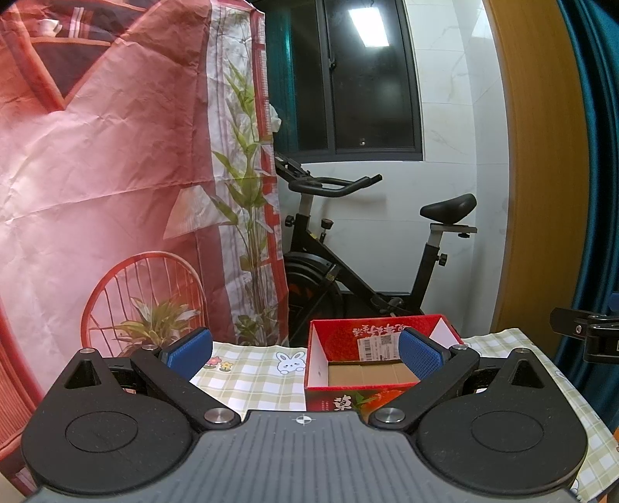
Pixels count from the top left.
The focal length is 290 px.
At which pixel can you see the red cardboard box, and how far away, in centimeters? Answer in JSON. -> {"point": [383, 364], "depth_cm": 64.9}
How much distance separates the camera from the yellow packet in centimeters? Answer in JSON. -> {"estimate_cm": null}
How far is the spot at (248, 123) from where the picture was taken in centimeters? Answer in JSON. -> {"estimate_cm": 94.2}
